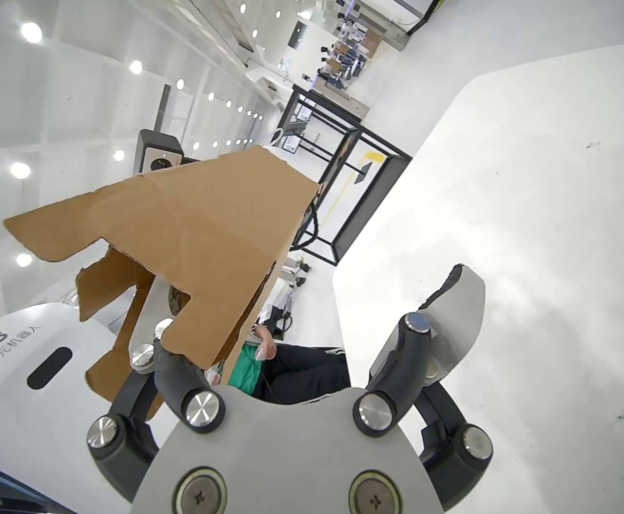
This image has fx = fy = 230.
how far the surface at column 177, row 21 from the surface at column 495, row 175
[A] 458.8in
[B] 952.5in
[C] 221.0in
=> [C]
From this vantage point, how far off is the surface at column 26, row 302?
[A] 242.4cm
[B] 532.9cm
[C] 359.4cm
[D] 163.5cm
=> [C]
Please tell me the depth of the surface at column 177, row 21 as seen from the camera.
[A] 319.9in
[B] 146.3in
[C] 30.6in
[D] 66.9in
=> [B]
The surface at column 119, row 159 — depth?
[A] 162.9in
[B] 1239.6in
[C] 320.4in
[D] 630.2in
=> [A]
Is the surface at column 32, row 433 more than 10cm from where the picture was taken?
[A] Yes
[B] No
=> [A]
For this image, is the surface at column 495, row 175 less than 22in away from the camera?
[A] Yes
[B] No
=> [A]
